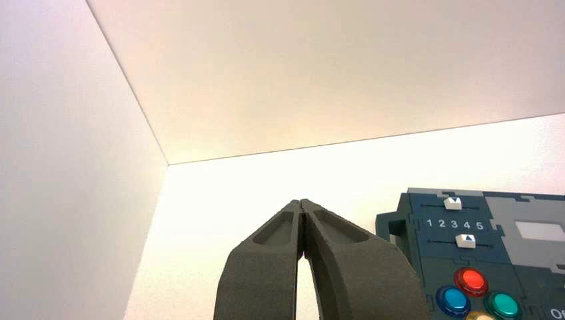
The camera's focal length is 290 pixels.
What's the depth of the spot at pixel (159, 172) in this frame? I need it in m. Roughly 0.596 m.
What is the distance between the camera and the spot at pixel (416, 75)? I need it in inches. I'd say 21.3 in.
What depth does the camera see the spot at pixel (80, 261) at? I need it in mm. Looks like 364 mm.
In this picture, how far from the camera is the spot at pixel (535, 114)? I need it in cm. I'd say 61.8 cm.
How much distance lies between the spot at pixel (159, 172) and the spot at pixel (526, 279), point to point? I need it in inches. Just about 23.7 in.
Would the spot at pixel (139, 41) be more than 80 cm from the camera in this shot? No.
